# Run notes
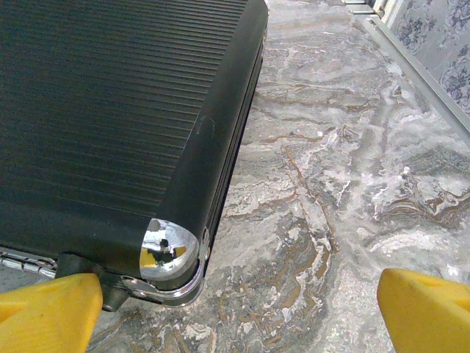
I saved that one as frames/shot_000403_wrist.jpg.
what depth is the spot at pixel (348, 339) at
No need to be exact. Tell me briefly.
133 mm or so.
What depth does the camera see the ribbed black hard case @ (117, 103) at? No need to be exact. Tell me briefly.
Approximately 125 mm.
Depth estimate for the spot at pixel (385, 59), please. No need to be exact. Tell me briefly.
Close to 281 mm.
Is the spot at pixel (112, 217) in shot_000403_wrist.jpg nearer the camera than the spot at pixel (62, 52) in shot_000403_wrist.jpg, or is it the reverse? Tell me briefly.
the spot at pixel (112, 217) in shot_000403_wrist.jpg
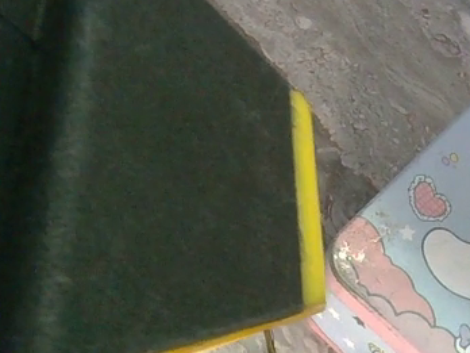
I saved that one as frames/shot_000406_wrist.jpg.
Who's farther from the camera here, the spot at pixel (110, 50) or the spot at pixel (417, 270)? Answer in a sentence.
The spot at pixel (417, 270) sits farther back.
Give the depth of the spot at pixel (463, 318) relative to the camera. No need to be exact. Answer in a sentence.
Its depth is about 175 mm.
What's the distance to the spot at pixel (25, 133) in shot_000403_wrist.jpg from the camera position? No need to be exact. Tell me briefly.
112 mm from the camera.
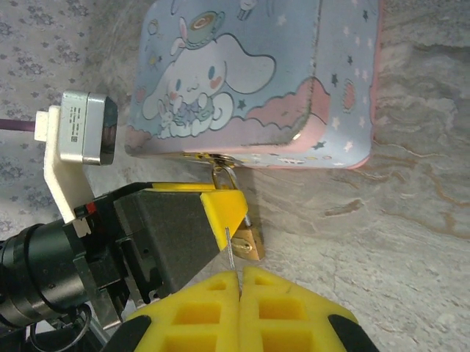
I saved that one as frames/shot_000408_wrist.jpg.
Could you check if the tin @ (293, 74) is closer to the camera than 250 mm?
yes
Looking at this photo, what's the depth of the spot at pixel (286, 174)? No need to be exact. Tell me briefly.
Maybe 207 mm.
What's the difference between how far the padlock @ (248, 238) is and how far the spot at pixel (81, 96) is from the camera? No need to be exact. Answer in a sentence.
I'd say 39 mm.
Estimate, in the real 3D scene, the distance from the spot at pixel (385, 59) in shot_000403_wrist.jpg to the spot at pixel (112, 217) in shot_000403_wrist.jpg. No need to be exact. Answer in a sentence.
The distance is about 295 mm.
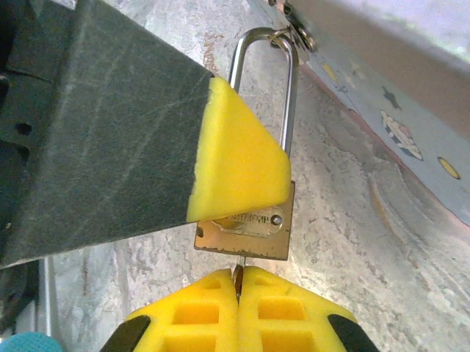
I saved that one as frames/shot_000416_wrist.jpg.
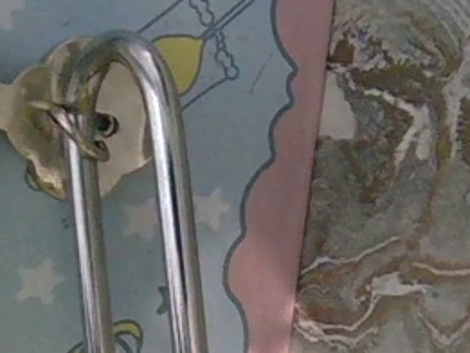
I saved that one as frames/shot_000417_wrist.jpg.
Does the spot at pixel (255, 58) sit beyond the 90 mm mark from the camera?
yes
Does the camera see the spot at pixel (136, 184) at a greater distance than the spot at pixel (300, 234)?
no
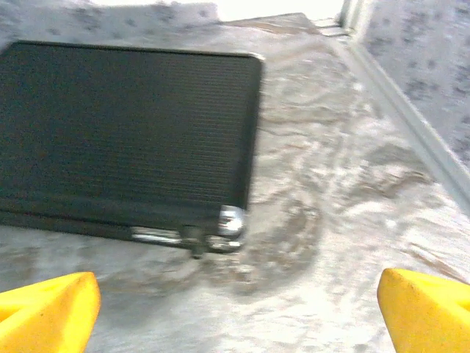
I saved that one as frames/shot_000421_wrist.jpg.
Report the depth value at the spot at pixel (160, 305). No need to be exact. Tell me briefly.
Roughly 221 mm.
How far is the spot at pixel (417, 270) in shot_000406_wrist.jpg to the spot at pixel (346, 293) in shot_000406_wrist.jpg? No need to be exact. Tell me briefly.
Around 28 mm, point to point.
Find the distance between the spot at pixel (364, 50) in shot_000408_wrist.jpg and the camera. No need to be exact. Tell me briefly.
Around 153 mm.
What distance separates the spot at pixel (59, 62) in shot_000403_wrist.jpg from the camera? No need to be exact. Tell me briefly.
Somewhere near 142 mm.
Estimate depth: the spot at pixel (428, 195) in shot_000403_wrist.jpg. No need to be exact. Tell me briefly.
Depth: 184 mm.
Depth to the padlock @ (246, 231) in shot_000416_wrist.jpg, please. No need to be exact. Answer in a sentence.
I'd estimate 90 mm.
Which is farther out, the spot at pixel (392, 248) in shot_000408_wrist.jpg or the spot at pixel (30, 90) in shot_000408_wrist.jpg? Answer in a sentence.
The spot at pixel (30, 90) in shot_000408_wrist.jpg is the farther one.
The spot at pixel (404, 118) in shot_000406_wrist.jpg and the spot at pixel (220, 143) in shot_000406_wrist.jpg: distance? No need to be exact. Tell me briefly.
Roughly 267 mm in a straight line.
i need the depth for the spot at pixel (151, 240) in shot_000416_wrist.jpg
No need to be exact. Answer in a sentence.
The camera is 167 mm from the spot at pixel (151, 240) in shot_000416_wrist.jpg.
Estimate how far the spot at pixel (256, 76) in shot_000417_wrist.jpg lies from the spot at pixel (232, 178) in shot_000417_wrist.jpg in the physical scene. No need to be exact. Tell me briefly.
17 mm
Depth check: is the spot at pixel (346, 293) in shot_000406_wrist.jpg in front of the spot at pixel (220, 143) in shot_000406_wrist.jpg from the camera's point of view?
no
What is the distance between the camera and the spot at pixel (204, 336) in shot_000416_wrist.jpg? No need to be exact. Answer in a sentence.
It's about 58 mm away.
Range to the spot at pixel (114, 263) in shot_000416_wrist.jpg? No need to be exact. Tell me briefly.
178 mm from the camera.
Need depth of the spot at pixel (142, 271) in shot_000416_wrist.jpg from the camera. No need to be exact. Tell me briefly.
160 mm, roughly.
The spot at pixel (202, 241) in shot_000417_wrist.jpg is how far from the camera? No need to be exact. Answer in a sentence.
The depth is 114 mm.
